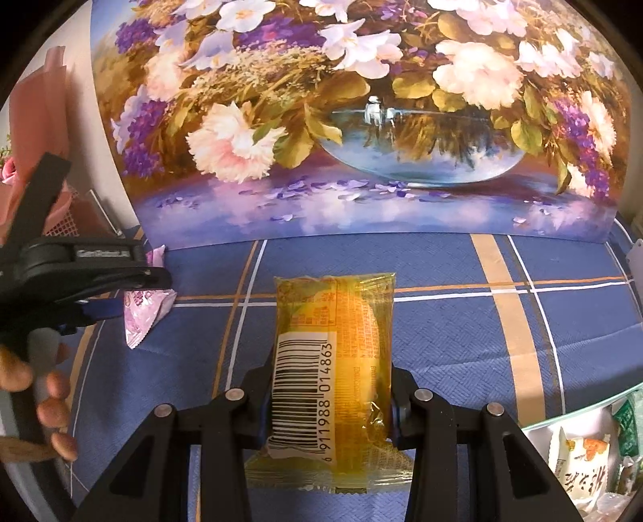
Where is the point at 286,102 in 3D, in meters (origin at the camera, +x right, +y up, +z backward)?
(-0.028, 0.131, -0.143)

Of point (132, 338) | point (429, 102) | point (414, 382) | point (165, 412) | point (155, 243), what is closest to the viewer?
point (165, 412)

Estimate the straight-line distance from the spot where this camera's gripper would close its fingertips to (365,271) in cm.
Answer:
8.1

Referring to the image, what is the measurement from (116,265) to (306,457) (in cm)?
13.5

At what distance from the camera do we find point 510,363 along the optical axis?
0.411 feet

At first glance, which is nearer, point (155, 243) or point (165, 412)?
point (165, 412)

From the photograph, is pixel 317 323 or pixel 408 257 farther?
pixel 408 257

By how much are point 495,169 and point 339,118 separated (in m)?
0.13

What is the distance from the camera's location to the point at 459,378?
0.13 m

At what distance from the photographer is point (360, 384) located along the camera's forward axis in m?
0.08

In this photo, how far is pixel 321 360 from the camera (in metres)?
0.08

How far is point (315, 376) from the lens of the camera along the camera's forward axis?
0.261ft

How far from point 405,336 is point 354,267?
0.07 m

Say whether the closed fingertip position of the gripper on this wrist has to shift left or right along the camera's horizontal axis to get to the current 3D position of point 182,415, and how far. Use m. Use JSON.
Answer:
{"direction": "left", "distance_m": 0.051}

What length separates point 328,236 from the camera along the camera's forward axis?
0.722 feet

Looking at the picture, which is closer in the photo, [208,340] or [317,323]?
[317,323]

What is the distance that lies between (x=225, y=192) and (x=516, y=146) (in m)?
0.26

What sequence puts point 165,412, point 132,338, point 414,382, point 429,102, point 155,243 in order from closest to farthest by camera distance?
1. point 165,412
2. point 414,382
3. point 429,102
4. point 132,338
5. point 155,243

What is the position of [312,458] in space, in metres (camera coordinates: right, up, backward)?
(-0.005, -0.062, -0.071)

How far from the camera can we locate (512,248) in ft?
0.59

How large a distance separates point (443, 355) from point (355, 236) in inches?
4.93

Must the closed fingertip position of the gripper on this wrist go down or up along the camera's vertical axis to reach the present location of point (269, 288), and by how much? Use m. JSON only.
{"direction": "up", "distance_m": 0.032}

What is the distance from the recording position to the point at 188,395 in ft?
0.48

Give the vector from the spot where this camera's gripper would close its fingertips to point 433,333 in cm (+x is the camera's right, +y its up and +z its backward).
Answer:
(7.1, 0.3, -2.1)

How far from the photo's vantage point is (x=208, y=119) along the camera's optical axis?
15.1 cm

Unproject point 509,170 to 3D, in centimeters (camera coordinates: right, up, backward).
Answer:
(15.5, 9.5, -14.9)

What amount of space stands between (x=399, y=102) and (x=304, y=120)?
7.0cm
